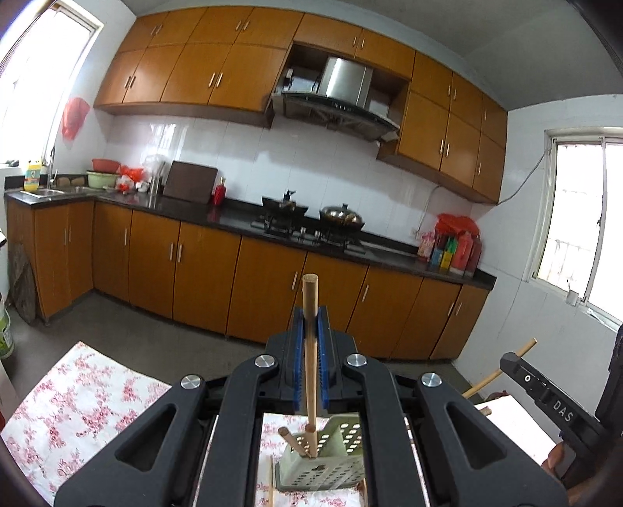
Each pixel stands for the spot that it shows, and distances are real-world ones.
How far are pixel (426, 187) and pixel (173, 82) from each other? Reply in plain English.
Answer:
Just about 2.20 m.
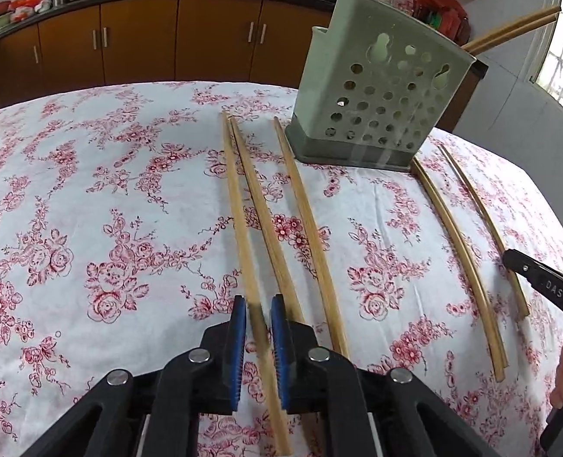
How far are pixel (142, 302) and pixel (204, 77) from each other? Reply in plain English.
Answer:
Just about 1.32 m.
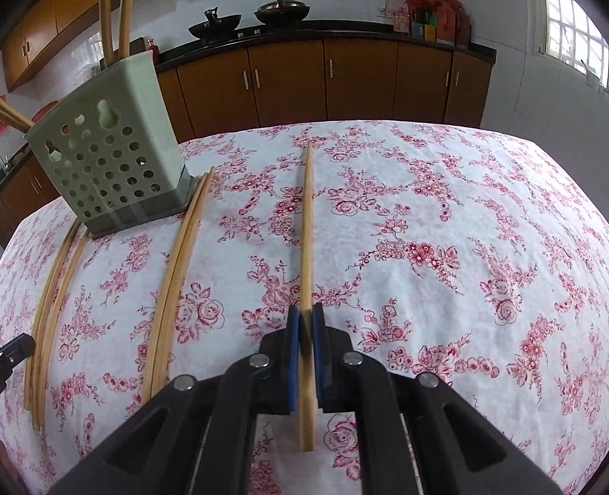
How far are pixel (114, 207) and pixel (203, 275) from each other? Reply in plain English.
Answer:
Just about 0.12 m.
